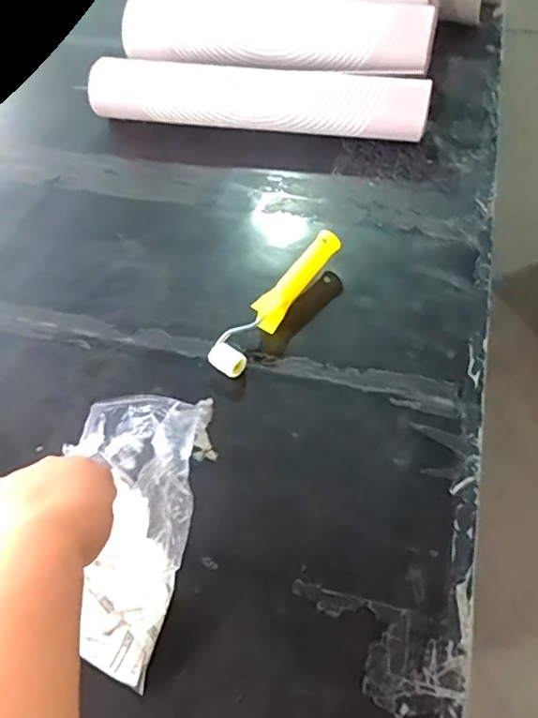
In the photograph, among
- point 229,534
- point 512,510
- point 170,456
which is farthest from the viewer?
point 512,510

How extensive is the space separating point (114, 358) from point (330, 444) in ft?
0.83

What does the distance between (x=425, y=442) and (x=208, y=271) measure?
1.052 ft

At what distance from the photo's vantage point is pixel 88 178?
31.66 inches

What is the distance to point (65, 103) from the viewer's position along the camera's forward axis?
101.7 cm

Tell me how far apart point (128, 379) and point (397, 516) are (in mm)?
304

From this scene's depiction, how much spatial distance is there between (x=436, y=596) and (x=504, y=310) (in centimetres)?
140.6

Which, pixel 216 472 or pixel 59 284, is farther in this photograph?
pixel 59 284

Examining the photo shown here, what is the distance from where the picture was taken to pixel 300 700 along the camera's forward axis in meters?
0.41

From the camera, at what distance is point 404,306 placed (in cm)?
62.9

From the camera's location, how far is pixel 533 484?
146.9cm

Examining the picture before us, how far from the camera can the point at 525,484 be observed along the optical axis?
4.820 feet

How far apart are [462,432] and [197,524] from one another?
259 millimetres

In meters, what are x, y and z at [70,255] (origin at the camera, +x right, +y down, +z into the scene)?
(-0.255, -0.133, 0.720)

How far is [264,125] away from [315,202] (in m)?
0.18

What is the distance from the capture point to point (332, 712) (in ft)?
1.34

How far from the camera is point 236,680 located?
42.3 cm

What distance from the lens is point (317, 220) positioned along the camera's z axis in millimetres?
701

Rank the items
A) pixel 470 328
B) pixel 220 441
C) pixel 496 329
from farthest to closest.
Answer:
pixel 496 329 > pixel 470 328 > pixel 220 441

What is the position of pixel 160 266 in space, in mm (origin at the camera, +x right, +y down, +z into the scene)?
(-132, -112, 680)

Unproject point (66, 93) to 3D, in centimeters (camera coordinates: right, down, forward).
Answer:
(-37.8, -49.5, 104.3)

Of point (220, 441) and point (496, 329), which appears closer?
point (220, 441)

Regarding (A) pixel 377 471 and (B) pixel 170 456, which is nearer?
(B) pixel 170 456
